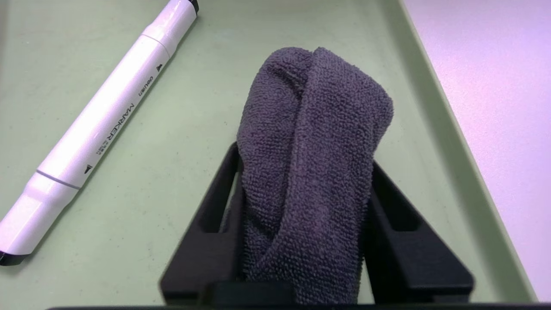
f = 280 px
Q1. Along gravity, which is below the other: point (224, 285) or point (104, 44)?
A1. Point (104, 44).

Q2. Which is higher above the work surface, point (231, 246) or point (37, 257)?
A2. Point (231, 246).

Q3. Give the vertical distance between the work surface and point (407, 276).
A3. 2.1 inches.

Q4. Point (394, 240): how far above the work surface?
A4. 1.8 inches.

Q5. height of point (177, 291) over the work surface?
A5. 2.1 inches.

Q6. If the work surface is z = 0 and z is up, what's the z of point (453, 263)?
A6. 2.1 inches.

